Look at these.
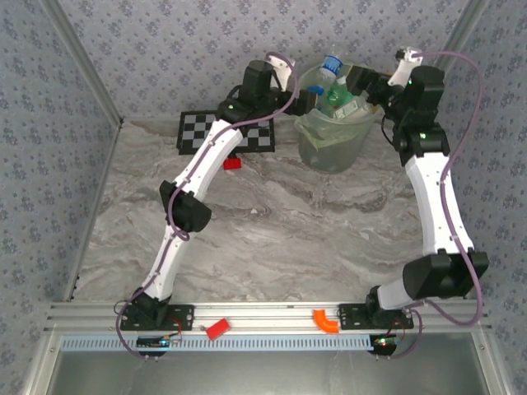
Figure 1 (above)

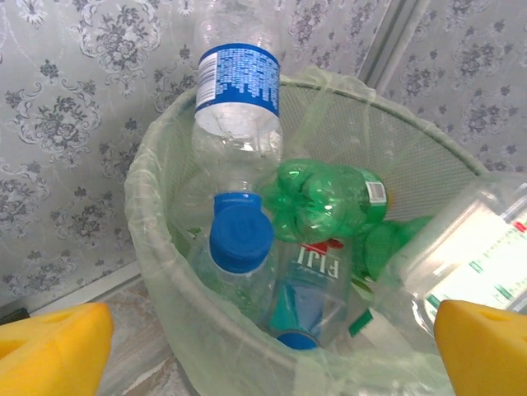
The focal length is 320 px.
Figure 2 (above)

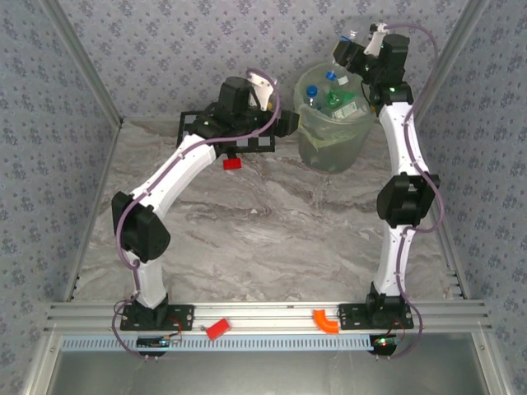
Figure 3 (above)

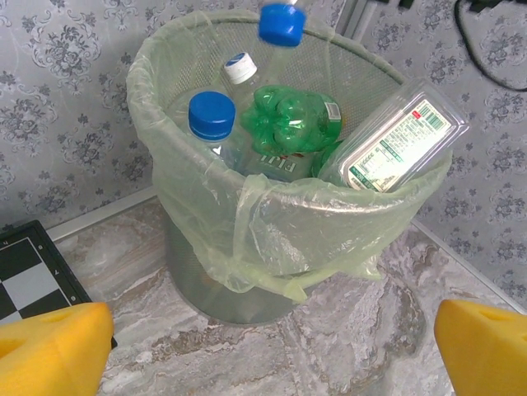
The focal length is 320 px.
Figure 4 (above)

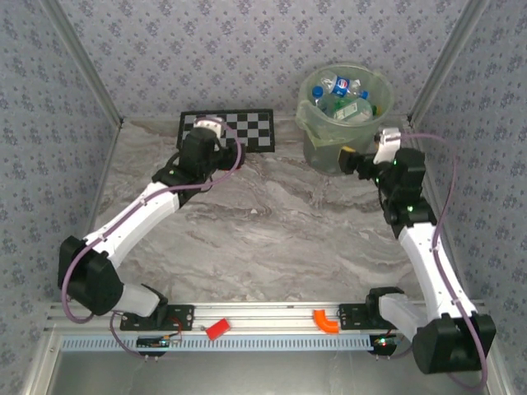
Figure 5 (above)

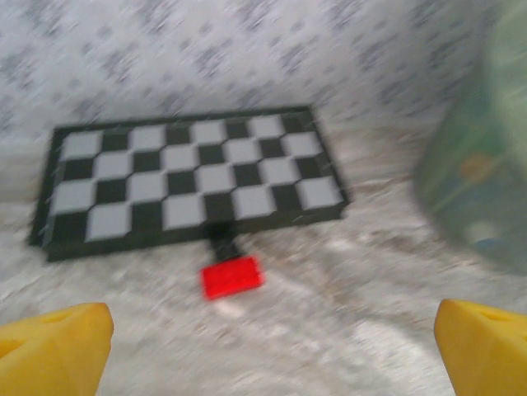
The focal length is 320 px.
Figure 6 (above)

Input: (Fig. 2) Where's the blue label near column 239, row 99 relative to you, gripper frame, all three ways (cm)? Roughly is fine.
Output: left 2, up 4, forward 13
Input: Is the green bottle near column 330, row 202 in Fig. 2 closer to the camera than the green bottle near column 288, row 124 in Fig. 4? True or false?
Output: true
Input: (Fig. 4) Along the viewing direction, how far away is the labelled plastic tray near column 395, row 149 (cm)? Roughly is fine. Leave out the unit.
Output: 22
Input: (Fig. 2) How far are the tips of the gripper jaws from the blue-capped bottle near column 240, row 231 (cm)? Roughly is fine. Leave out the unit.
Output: 8
